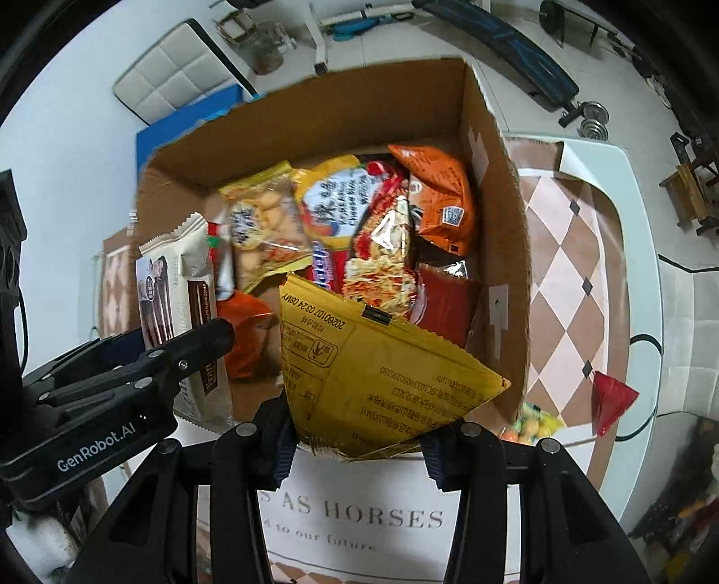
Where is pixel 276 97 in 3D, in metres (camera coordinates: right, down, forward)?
(-0.070, -0.174, 0.178)

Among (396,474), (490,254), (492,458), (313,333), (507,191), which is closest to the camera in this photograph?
(492,458)

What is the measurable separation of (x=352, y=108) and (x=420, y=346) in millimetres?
228

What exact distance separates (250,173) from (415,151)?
209 mm

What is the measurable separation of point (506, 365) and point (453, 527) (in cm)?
23.4

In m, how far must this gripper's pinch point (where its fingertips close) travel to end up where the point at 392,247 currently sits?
0.122

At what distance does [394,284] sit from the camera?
221mm

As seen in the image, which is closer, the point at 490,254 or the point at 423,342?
the point at 423,342

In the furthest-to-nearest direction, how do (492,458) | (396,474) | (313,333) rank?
(396,474)
(313,333)
(492,458)

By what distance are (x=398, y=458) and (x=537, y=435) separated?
0.146m

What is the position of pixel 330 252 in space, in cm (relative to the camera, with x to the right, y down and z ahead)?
(-2.5, -4.4, 22.8)

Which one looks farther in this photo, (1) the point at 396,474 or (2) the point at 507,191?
(1) the point at 396,474

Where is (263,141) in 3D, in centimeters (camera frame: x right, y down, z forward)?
(-10.1, -16.9, 24.0)

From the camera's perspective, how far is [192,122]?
1.907 feet

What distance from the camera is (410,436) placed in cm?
8.1

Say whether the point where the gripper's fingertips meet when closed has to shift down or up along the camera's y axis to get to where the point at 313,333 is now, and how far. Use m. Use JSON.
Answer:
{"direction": "up", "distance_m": 0.028}

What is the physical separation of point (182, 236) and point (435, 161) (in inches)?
7.86

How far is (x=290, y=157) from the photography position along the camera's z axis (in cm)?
27.8

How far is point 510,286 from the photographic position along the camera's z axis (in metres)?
0.161

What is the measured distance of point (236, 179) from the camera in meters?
0.304

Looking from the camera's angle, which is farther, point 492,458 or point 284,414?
point 284,414

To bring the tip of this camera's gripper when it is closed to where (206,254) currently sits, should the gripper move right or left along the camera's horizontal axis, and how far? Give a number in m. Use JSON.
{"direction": "left", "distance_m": 0.108}

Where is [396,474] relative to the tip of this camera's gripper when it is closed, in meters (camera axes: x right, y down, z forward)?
(0.037, 0.145, 0.127)

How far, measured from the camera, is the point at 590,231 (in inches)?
8.35

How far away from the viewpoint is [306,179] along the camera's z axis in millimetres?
252

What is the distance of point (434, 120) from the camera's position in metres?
0.219

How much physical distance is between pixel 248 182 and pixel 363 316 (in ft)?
0.845
